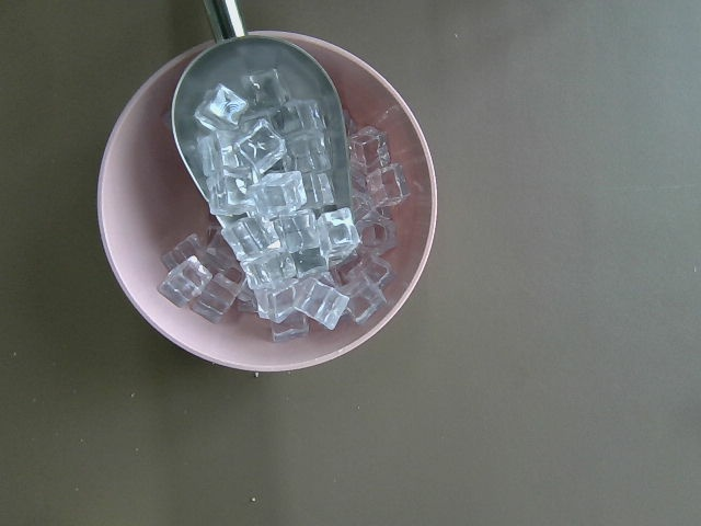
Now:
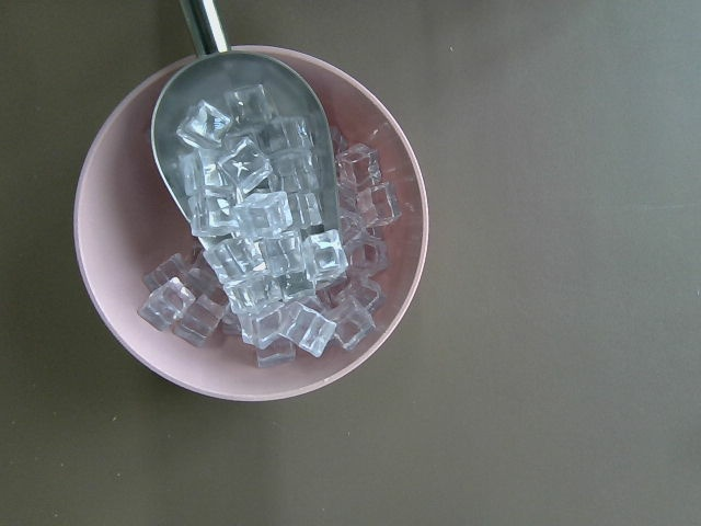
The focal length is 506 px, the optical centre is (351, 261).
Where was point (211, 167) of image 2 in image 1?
[228, 148]
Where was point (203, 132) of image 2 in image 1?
[220, 114]
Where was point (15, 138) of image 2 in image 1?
[34, 124]
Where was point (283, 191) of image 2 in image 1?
[297, 171]
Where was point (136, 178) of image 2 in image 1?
[154, 160]
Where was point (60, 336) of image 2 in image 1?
[80, 316]
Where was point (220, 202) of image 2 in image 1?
[237, 181]
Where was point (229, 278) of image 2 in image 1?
[246, 255]
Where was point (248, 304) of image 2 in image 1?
[264, 279]
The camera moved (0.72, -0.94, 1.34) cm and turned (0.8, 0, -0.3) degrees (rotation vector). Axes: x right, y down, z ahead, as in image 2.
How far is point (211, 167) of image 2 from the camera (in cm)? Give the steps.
Match in image 1: (228, 148)
Lens distortion: small
Without the rotation = (228, 148) rotated by (-0.8, 0, 0.3) degrees = (229, 155)
Shift in x = 229 − 211 = 18 px
Pixels from centre = 229 − 351 = -122 px
Depth = (focal length × move right − pixels from centre × move ahead) ÷ shift = (506 × 0.72 − (-122) × 1.34) ÷ 18 = (364.32 − (-163.48)) ÷ 18 = 527.8 ÷ 18 = 29.3 cm
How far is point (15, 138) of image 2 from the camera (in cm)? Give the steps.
Match in image 1: (34, 124)
Lens distortion: small
Without the rotation = (34, 124) rotated by (-0.8, 0, 0.3) degrees = (36, 130)
Shift in x = 36 − 15 = 21 px
Pixels from centre = 36 − 351 = -315 px
Depth = (focal length × move right − pixels from centre × move ahead) ÷ shift = (506 × 0.72 − (-315) × 1.34) ÷ 21 = (364.32 − (-422.1)) ÷ 21 = 786.42 ÷ 21 = 37.4 cm
